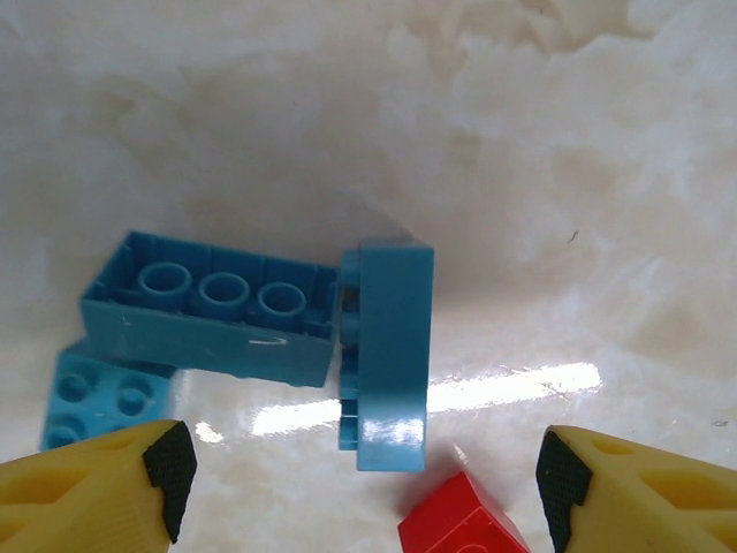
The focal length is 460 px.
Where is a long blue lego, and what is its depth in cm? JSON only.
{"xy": [173, 302], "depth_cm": 11.9}
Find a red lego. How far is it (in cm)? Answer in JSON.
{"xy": [458, 519], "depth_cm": 14.4}
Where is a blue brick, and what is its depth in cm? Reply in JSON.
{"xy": [100, 394], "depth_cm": 12.8}
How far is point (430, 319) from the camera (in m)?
0.120
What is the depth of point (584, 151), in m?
0.149
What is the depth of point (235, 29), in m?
0.134
